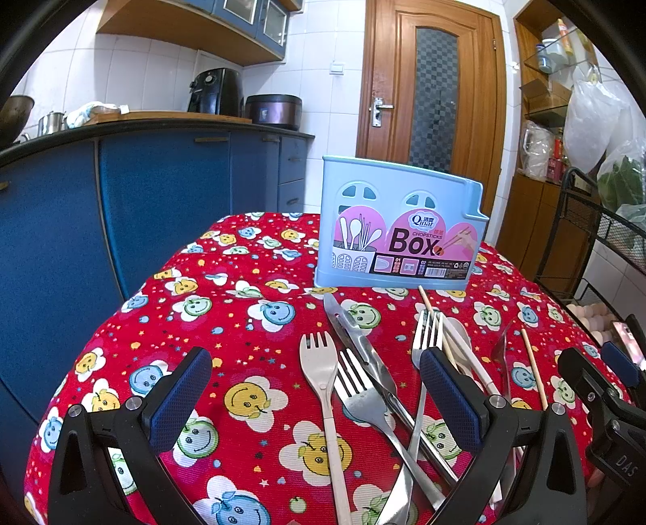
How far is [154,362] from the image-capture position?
14.8cm

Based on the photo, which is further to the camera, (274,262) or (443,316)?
(274,262)

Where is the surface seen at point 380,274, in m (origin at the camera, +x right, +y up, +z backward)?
(0.065, 0.002, -0.258)

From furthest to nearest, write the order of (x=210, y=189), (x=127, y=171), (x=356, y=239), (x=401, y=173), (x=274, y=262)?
(x=210, y=189)
(x=127, y=171)
(x=274, y=262)
(x=356, y=239)
(x=401, y=173)

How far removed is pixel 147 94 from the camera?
67.2 cm

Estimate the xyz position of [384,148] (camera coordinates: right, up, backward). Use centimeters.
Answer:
(37.3, 72.1, -123.4)

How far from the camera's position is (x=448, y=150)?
113.8 cm

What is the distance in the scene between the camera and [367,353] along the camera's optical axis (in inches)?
7.01

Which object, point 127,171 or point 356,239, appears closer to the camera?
point 356,239

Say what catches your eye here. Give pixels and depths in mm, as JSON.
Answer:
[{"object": "steel fork", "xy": [363, 400], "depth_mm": 145}, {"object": "red smiley tablecloth", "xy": [242, 307], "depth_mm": 209}, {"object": "steel knife", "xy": [355, 335], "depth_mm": 194}, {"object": "rice cooker", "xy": [275, 111], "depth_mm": 1039}, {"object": "white plastic fork", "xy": [321, 376], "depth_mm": 156}, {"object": "white spoon", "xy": [464, 347], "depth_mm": 166}]

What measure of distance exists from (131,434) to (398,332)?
0.20 metres

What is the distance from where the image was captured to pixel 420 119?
3.619ft

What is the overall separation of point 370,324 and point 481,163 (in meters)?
1.44

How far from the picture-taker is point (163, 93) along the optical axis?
749 millimetres

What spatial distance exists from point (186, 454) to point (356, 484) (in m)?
0.09

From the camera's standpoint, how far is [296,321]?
0.667ft

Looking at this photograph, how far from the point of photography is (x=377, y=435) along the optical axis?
0.401 feet

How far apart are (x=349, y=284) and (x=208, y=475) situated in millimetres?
221
